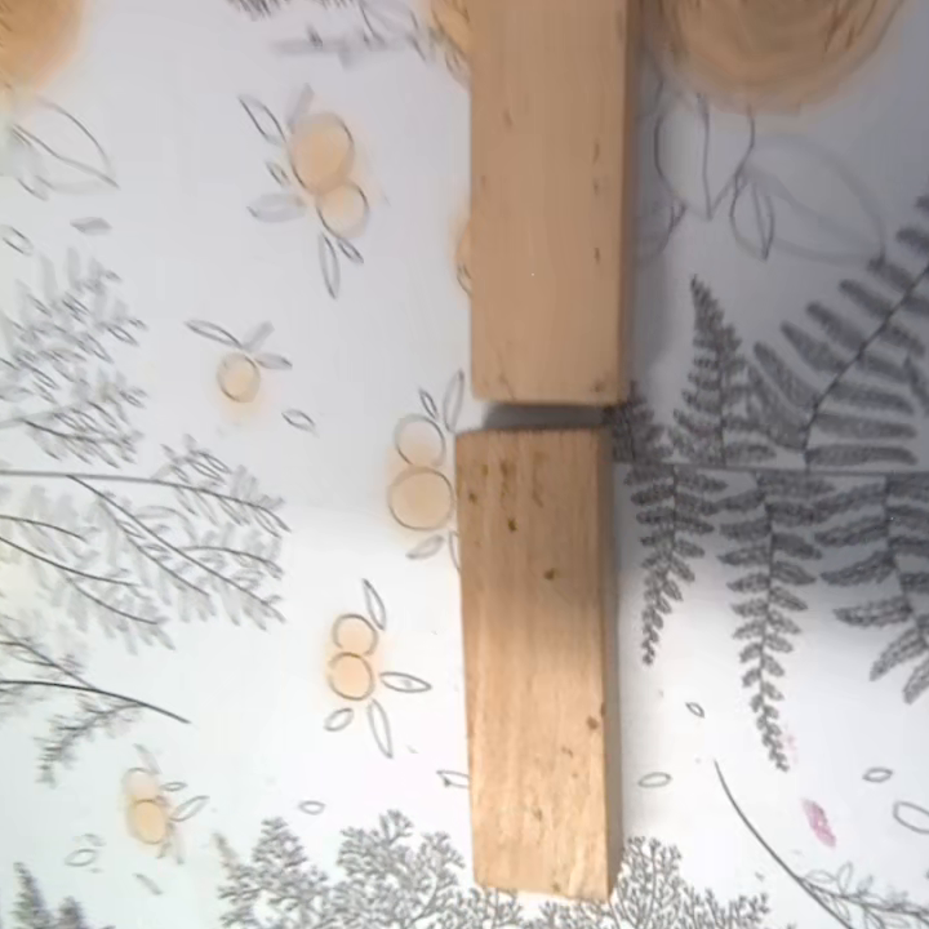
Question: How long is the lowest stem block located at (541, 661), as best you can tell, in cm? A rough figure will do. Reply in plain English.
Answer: A ruler laid along the lowest stem block located at (541, 661) would read about 7 centimeters.

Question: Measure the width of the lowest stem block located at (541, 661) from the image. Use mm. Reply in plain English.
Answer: Edge to edge, the lowest stem block located at (541, 661) spans 25 millimeters.

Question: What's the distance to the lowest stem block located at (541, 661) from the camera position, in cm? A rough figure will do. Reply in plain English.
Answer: Seen from the camera, the lowest stem block located at (541, 661) lies at a depth of 15 centimeters.

